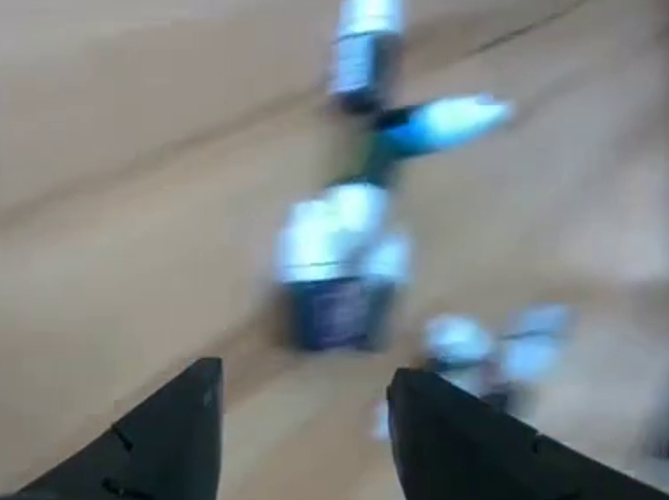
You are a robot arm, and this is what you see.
Along the approach direction, how far is the loose bottles at pixel (x=334, y=265) past the fingertips in centimetres?
roughly 6.1 centimetres
What direction, left or right, puts the gripper in line with the loose bottles at pixel (x=334, y=265)?
right
Where does the loose bottles at pixel (x=334, y=265) lie vertically with respect to the gripper's line of approach, according to the wrist camera in centimetres?
0.4 centimetres up
